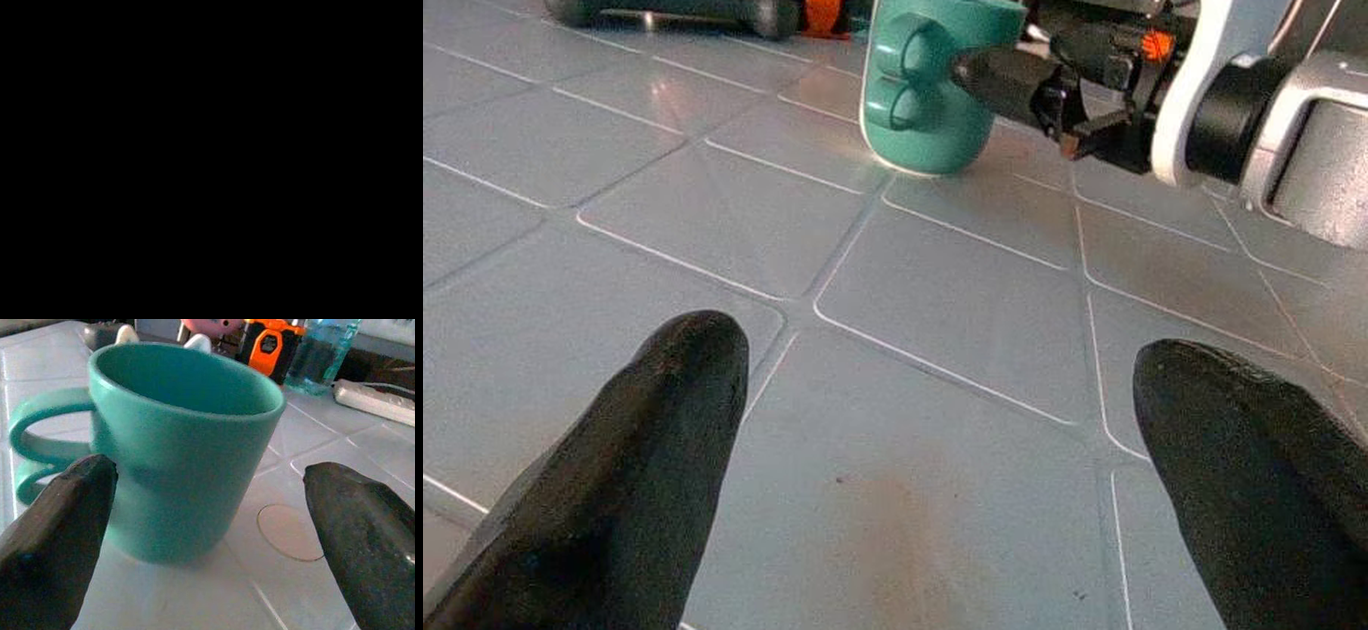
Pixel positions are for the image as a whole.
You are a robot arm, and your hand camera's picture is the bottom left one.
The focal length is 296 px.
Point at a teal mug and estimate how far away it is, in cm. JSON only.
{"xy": [182, 445], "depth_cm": 9.7}
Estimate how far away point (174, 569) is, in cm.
14.3
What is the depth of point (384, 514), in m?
0.065
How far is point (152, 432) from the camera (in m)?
0.097
